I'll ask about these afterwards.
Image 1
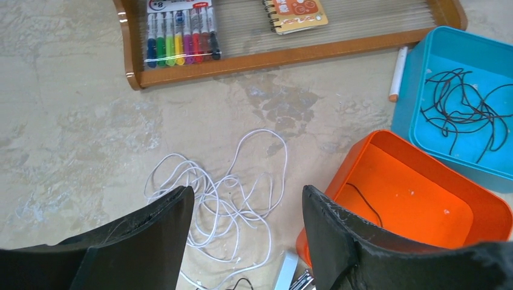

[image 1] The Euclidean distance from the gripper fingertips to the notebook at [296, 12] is 330 mm.
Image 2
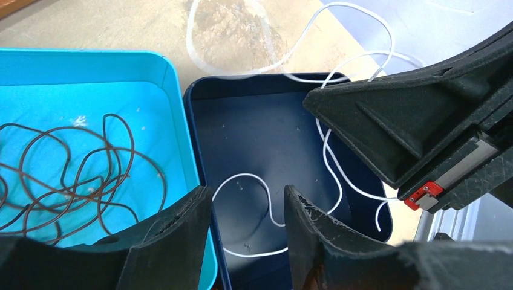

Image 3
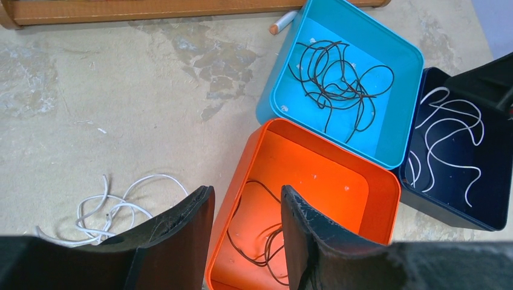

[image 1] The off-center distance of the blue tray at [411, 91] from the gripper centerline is 213 mm to the right.
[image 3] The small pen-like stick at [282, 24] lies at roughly 353 mm from the camera.
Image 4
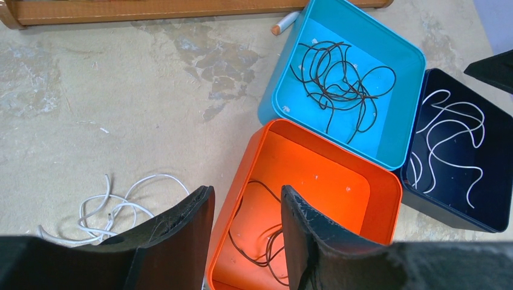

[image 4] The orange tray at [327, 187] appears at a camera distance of 341 mm.
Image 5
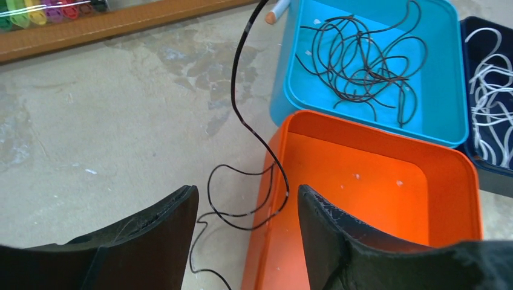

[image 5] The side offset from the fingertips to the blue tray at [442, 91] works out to 210 mm to the right.
